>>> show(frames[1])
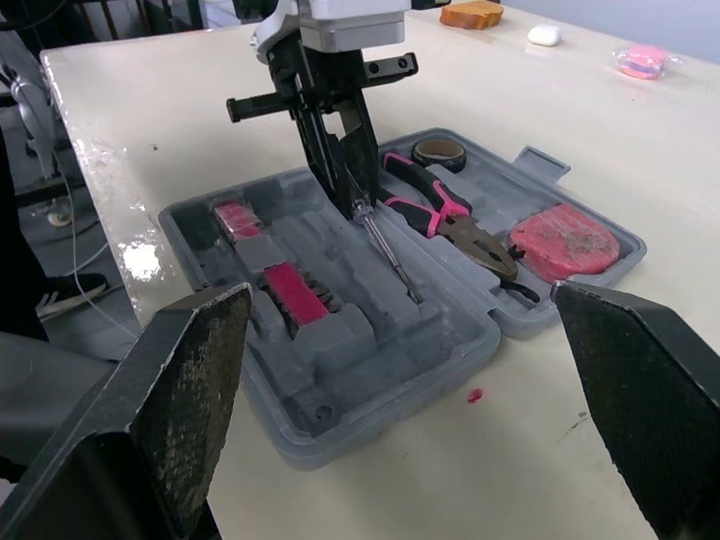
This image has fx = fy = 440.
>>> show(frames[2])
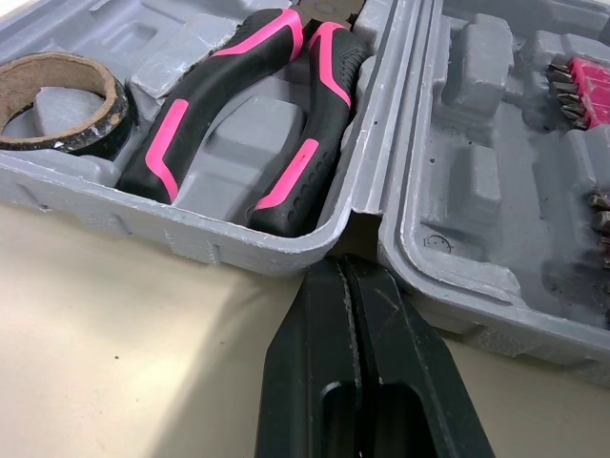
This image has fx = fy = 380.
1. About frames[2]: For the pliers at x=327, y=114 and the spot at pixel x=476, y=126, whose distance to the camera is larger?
the spot at pixel x=476, y=126
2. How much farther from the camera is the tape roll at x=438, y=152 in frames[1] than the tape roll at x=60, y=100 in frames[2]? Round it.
0.24 meters
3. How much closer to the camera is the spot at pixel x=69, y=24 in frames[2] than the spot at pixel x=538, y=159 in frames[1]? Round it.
0.20 meters
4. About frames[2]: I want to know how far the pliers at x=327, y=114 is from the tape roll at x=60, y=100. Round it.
~0.08 meters
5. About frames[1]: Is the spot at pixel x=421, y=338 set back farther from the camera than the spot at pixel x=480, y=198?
no
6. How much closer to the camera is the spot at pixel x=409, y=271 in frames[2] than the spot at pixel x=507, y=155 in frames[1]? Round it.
0.34 meters
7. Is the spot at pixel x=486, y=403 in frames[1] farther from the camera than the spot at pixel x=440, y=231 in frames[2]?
yes
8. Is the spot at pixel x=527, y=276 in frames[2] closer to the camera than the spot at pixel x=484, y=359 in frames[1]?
yes
